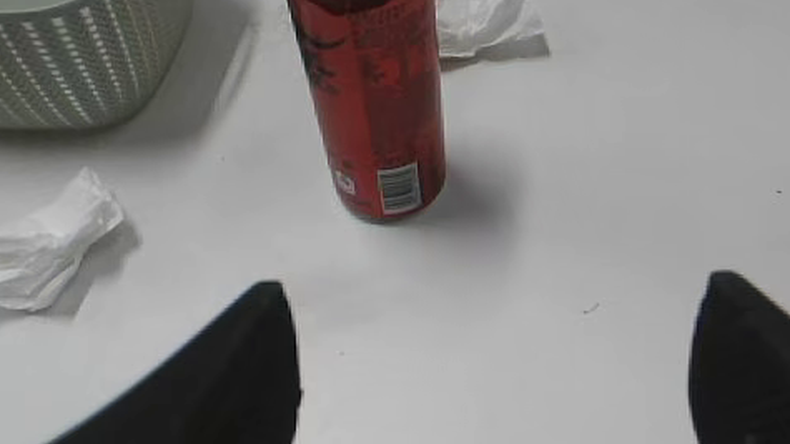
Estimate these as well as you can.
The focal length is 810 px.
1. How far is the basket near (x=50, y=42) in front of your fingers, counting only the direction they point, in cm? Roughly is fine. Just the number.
26
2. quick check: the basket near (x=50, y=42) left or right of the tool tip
left
